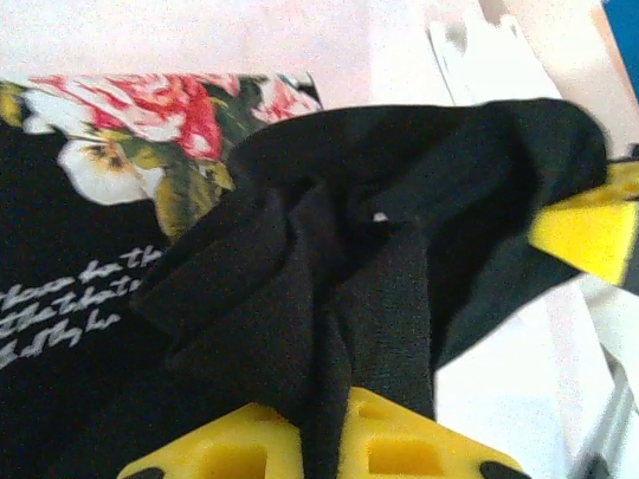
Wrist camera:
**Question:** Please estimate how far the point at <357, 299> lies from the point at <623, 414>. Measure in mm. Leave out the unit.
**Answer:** 714

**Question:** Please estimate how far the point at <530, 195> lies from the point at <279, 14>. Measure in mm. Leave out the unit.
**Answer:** 232

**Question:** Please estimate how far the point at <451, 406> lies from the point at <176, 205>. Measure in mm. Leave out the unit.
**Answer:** 264

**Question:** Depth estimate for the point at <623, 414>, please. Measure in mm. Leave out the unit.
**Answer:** 634

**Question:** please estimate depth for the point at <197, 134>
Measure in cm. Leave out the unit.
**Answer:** 23.2

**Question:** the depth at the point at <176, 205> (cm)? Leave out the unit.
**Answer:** 21.0

